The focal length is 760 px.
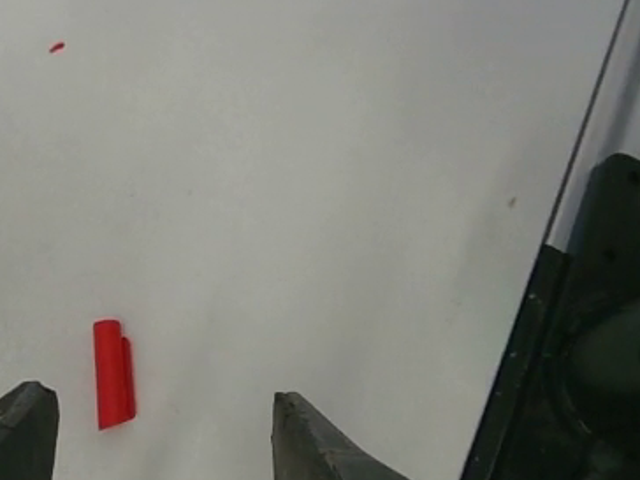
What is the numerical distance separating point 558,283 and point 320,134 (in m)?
0.120

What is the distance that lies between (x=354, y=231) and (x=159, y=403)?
11.1 cm

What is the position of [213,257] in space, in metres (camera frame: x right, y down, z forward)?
(-0.044, 0.007, 0.313)

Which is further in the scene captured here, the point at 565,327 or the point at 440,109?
the point at 440,109

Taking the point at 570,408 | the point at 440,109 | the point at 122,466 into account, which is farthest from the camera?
the point at 440,109

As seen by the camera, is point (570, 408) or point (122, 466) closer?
point (122, 466)

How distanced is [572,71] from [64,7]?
23.5cm

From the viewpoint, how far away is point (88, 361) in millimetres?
286

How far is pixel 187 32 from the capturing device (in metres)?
0.342

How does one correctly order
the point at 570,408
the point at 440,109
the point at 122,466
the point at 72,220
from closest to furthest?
the point at 122,466, the point at 72,220, the point at 570,408, the point at 440,109

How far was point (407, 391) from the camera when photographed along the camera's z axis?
1.042 feet

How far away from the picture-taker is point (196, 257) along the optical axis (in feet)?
1.019

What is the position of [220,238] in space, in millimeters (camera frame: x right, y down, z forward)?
(-42, -1, 316)

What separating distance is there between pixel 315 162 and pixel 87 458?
157 millimetres

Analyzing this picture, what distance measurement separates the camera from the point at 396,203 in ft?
1.124

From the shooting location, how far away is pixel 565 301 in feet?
1.118

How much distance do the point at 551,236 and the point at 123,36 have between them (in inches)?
8.16

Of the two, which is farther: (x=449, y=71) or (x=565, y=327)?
(x=449, y=71)

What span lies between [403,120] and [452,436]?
0.140m

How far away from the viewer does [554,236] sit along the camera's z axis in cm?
35.9

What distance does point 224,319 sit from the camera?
0.306m

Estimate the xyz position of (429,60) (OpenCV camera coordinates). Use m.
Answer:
(0.048, -0.081, 0.369)

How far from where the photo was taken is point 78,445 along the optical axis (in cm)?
27.5
